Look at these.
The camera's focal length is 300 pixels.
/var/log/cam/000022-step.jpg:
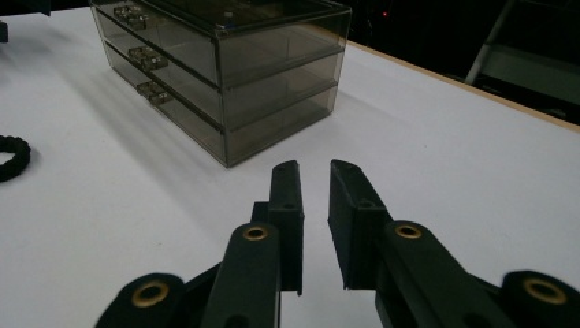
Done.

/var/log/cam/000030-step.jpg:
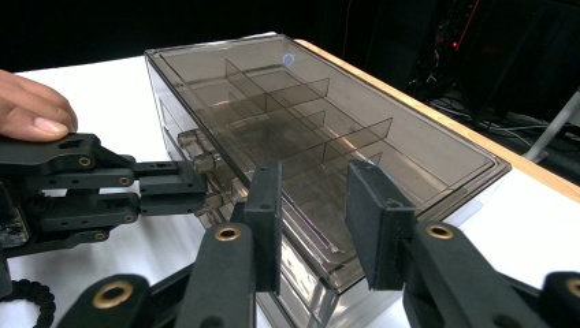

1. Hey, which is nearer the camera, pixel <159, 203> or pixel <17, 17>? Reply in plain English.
When pixel <159, 203> and pixel <17, 17> are compared by distance to the camera, the closer is pixel <159, 203>.
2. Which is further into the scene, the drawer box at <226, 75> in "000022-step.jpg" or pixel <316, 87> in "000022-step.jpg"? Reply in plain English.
Comparing how far the drawer box at <226, 75> in "000022-step.jpg" and pixel <316, 87> in "000022-step.jpg" are from the camera, the farther is pixel <316, 87> in "000022-step.jpg".
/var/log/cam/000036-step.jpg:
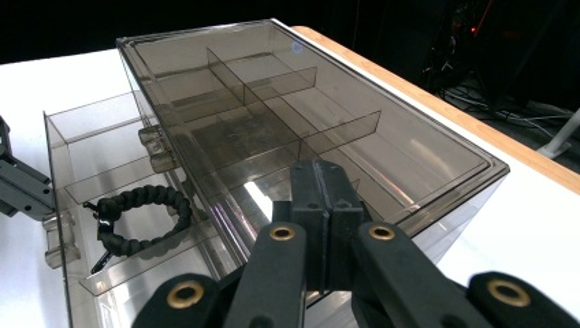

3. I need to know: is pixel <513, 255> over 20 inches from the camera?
Nope.
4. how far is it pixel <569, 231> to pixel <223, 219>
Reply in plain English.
The Euclidean distance from pixel <569, 231> to pixel <223, 219> measures 11.6 inches.
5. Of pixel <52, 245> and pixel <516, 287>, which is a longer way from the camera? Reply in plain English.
For pixel <52, 245> versus pixel <516, 287>, the deeper object is pixel <52, 245>.
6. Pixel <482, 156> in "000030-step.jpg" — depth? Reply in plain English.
Pixel <482, 156> in "000030-step.jpg" lies at roughly 6.7 inches from the camera.
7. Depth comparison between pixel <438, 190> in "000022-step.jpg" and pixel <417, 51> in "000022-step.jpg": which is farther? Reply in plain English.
Between pixel <417, 51> in "000022-step.jpg" and pixel <438, 190> in "000022-step.jpg", the one that lies farther from the camera is pixel <417, 51> in "000022-step.jpg".
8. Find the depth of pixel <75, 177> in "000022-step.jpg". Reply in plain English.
Pixel <75, 177> in "000022-step.jpg" appears at a camera distance of 8.6 inches.
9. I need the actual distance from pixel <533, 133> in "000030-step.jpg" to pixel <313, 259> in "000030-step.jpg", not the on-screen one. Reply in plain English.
The direct distance between pixel <533, 133> in "000030-step.jpg" and pixel <313, 259> in "000030-step.jpg" works out to 83.0 inches.
